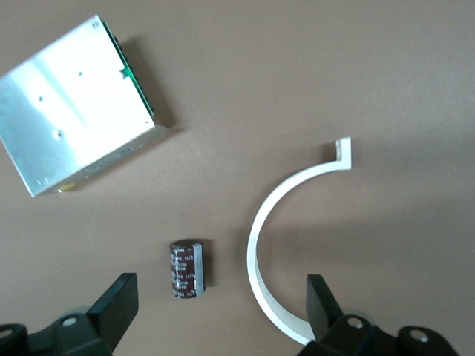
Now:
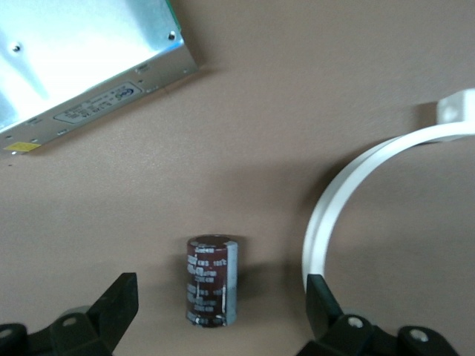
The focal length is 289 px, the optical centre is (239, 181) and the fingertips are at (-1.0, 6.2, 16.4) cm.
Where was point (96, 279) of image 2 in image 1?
[115, 269]
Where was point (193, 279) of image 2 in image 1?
[173, 268]
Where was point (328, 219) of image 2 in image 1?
[255, 228]
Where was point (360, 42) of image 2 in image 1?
[279, 104]
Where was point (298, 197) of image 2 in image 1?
[243, 211]
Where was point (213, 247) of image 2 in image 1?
[184, 248]
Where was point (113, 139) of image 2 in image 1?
[121, 179]
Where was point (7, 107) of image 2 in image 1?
[55, 169]
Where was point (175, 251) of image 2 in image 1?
[165, 249]
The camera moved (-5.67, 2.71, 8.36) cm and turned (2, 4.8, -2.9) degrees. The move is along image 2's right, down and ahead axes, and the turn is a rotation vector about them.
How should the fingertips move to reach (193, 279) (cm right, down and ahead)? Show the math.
In image 1: (173, 268)
Lens distortion: small
With the camera's turn undone = (173, 268) rotated by (-2, -4.8, 2.9) degrees = (141, 277)
Shift in x = 141 - 193 = -52 px
Pixels from centre = 141 - 239 = -98 px
Depth = (focal length * move right - pixels from centre * move ahead) / shift = (289 * (-5.67) - (-98) * 8.36) / (-52) = (-1638.63 - (-819.28)) / (-52) = -819.35 / (-52) = 15.8 cm
Right of the camera = (x - centre x) * depth / focal length = (193 - 239) * 15.8 / 289 = -2.5 cm
Down from the camera = (y - centre y) * depth / focal length = (279 - 181) * 15.8 / 289 = 5.4 cm
Offset = (right, down, depth) - fingertips = (-2.5, 5.4, 15.8) - (-1.0, 6.2, 16.4) = (-1.5, -0.8, -0.6) cm
Is that point where the fingertips would close? yes
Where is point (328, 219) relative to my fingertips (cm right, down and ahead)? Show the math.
In image 1: (255, 228)
Lens distortion: small
With the camera's turn undone = (255, 228) rotated by (-2, -4.8, 2.9) degrees = (228, 239)
Shift in x = 228 - 328 = -100 px
Pixels from centre = 228 - 239 = -11 px
Depth = (focal length * move right - pixels from centre * move ahead) / shift = (289 * (-5.67) - (-11) * 8.36) / (-100) = (-1638.63 - (-91.96)) / (-100) = -1546.67 / (-100) = 15.5 cm
Right of the camera = (x - centre x) * depth / focal length = (328 - 239) * 15.5 / 289 = 4.8 cm
Down from the camera = (y - centre y) * depth / focal length = (219 - 181) * 15.5 / 289 = 2.0 cm
Offset = (right, down, depth) - fingertips = (4.8, 2.0, 15.5) - (-1.0, 6.2, 16.4) = (5.8, -4.2, -0.9) cm
Is that point where the fingertips would close? no
